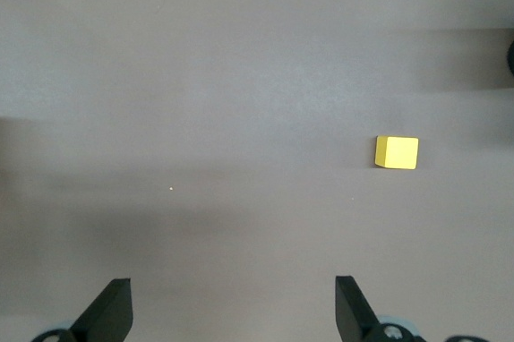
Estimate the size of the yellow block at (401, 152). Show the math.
True size ~ 6.1 cm
Endpoints: (376, 151), (416, 153)
Size in the image = sqrt((416 - 376)**2 + (153 - 151)**2) = 40 px
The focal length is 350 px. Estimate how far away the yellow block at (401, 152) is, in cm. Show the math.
Depth = focal length * true size / size in the image = 350 * 6.1 / 40 = 53.4 cm
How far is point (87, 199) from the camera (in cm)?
59.4
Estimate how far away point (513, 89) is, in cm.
57.9
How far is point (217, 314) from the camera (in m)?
0.61
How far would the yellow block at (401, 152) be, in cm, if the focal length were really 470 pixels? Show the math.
Depth = focal length * true size / size in the image = 470 * 6.1 / 40 = 71.7 cm
